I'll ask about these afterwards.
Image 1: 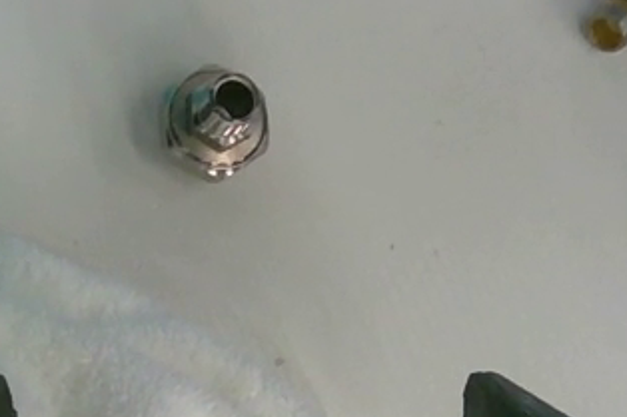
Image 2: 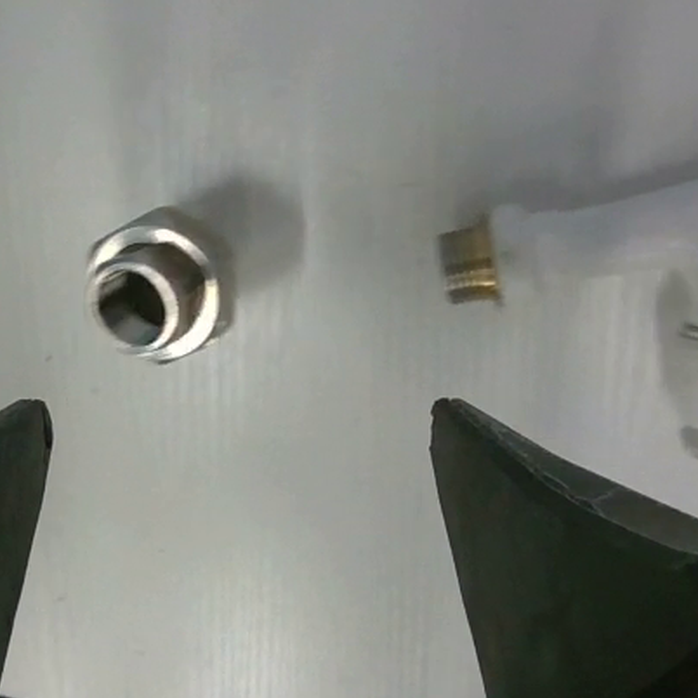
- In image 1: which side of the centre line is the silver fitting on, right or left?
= left
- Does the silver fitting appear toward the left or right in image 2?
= left
